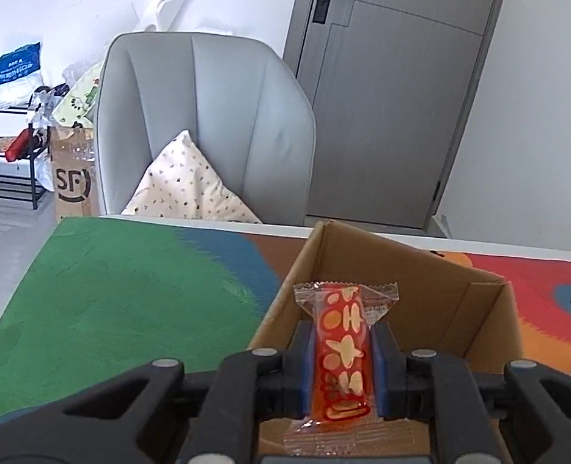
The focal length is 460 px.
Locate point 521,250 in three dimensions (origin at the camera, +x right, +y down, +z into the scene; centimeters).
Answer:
(33.5, 2.8, 58.7)

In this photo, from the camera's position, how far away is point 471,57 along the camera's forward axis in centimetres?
177.6

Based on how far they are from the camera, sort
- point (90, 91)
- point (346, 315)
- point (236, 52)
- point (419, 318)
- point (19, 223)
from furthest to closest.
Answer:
point (19, 223), point (90, 91), point (236, 52), point (419, 318), point (346, 315)

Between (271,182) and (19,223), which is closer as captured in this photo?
(271,182)

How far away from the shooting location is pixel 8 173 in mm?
1781

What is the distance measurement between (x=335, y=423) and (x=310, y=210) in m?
1.99

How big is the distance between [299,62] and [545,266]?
4.732ft

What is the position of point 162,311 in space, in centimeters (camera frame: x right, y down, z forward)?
(-10.6, 6.7, 37.5)

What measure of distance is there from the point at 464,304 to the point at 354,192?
5.837 feet

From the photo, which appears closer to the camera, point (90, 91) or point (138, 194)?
point (138, 194)

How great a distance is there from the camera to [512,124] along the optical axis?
1542mm

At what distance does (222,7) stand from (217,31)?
0.10 meters

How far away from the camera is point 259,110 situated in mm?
905

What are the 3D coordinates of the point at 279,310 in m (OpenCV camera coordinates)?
(-0.004, 0.043, 0.248)

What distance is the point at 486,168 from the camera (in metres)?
1.71

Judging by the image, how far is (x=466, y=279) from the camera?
32.0 centimetres

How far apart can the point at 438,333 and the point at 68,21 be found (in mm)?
1858

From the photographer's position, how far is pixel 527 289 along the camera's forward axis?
0.50 metres

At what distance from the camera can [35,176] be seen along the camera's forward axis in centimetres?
171.4

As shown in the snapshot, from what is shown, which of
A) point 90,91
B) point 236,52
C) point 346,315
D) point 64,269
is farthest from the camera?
point 90,91

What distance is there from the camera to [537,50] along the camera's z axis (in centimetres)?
138.7

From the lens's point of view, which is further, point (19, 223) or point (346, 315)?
point (19, 223)

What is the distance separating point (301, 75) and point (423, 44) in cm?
53.8
